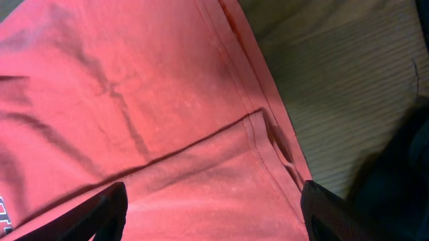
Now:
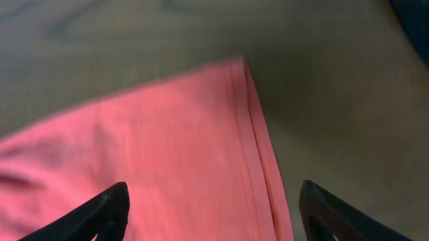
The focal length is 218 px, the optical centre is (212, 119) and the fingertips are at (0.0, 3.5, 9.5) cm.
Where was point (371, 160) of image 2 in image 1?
out of view
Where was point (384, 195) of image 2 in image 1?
out of view
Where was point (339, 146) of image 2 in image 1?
out of view
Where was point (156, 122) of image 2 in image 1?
out of view
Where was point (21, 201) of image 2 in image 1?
[7, 94]
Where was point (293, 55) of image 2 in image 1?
out of view
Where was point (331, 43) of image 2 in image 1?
out of view
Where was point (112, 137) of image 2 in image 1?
[68, 11]
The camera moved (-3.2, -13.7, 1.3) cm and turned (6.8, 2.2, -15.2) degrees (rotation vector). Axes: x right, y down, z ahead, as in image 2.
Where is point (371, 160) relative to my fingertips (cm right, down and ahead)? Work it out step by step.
Same point in image 1: out of view, so can't triangulate
Estimated depth ~ 18.4 cm
Right of the camera ~ 13.6 cm
Down from the camera ~ 3.5 cm
From the fingertips = (right, down, depth) - fingertips = (13.6, 3.5, 18.4) - (0.0, 3.5, 9.5) = (13.6, 0.0, 8.9) cm
Between the fingers? no
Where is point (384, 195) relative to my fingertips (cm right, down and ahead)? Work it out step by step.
Same point in image 1: out of view, so can't triangulate
Estimated depth ~ 18.0 cm
Right of the camera ~ 14.4 cm
Down from the camera ~ 6.4 cm
From the fingertips = (right, down, depth) - fingertips = (14.4, 6.4, 18.0) - (0.0, 3.5, 9.5) = (14.4, 2.9, 8.5) cm
Between the fingers? no
